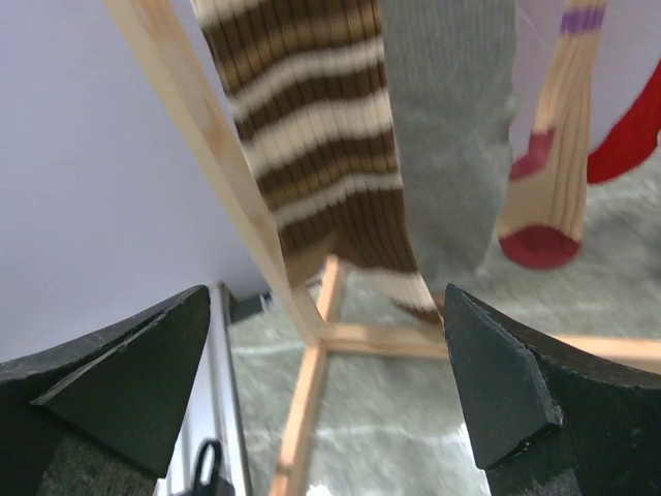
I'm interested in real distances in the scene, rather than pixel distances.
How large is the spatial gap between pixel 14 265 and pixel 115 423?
365 mm

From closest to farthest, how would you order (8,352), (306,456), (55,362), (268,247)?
(55,362)
(268,247)
(306,456)
(8,352)

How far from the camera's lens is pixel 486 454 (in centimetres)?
10.5

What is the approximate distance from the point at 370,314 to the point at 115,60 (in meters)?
0.288

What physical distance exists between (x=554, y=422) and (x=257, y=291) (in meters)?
0.404

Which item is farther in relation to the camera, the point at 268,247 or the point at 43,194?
the point at 43,194

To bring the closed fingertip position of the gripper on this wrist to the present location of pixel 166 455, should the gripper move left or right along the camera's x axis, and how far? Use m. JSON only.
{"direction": "left", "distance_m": 0.043}

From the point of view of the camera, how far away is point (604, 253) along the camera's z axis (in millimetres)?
364

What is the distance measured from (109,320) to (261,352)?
0.607 ft

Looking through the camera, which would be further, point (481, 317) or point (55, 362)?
point (481, 317)

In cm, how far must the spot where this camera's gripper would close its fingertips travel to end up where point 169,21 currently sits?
13.7

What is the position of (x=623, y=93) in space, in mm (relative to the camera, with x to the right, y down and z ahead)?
(311, -166, 437)

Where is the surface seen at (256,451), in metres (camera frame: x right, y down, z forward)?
(-0.065, 0.163, 0.321)

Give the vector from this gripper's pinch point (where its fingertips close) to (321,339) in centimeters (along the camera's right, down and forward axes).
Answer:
(-0.9, 6.2, 19.9)

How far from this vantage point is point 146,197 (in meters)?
0.360

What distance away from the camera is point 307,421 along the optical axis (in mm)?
315

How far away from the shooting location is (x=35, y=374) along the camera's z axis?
6.9cm

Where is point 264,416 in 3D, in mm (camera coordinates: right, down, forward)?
(-62, 143, 338)

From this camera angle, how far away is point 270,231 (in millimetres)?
262

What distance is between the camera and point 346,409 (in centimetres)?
32.7

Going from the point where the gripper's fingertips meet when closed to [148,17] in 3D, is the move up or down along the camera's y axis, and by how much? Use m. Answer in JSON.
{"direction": "up", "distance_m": 0.111}

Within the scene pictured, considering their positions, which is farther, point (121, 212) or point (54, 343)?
point (54, 343)

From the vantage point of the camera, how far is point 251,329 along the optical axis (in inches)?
15.79

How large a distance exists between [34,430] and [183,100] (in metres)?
0.153

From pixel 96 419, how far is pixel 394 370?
0.930 feet

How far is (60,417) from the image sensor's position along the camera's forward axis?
7.1 centimetres

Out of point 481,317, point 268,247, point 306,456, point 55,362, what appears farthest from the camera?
point 306,456
